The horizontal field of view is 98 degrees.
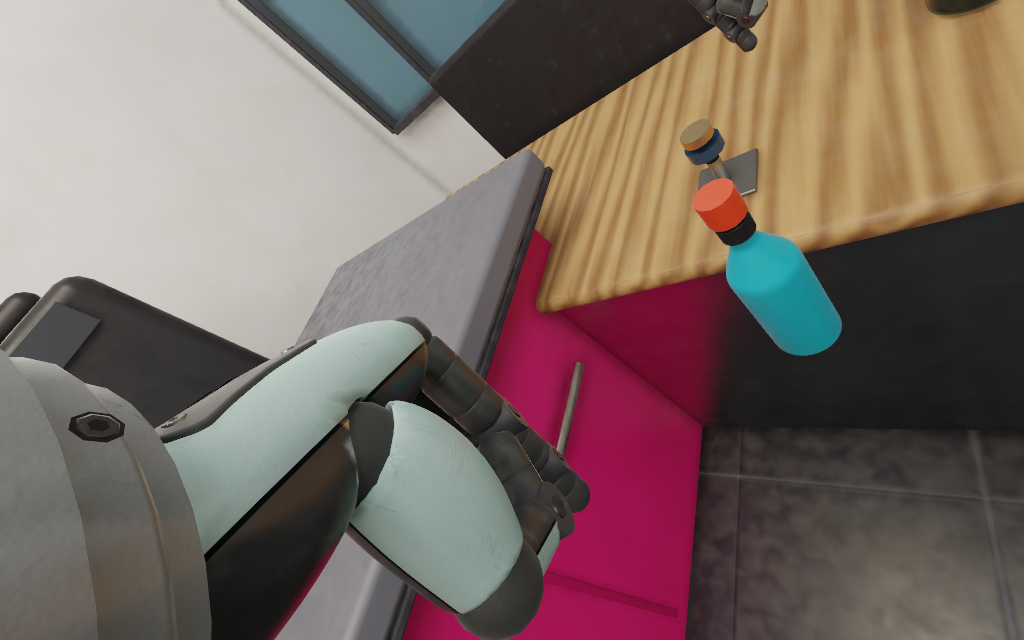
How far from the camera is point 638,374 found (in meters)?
1.097

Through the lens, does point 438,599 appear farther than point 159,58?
No

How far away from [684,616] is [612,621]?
0.296 meters

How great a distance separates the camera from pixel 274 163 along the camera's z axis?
1712mm

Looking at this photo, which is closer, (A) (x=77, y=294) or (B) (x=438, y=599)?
(B) (x=438, y=599)

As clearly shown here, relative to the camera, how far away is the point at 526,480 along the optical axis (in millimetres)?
114

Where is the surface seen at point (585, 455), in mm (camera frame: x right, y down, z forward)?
(152, 281, 920)

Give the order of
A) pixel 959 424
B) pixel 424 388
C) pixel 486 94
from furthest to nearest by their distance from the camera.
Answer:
pixel 486 94 > pixel 959 424 > pixel 424 388

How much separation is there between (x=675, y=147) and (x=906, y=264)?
0.407 metres

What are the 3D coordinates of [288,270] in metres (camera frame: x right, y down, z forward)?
(-0.848, -0.188, 1.684)

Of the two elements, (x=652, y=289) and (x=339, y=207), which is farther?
(x=339, y=207)

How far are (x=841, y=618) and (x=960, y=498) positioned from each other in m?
0.330

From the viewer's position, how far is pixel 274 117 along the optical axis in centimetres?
174.1

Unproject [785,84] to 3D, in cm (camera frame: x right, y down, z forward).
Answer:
(43.4, -37.3, 70.4)

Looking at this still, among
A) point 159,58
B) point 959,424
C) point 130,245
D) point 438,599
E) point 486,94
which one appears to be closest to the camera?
point 438,599

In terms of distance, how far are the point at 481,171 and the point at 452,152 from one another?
155mm

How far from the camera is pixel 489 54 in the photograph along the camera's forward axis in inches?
46.21

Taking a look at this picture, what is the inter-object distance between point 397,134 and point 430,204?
363 millimetres

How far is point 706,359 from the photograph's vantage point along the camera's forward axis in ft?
3.077

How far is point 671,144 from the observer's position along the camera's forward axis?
0.836m

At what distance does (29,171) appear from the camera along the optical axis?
1.254 meters

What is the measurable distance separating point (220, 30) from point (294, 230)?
0.776 metres

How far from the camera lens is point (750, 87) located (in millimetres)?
759
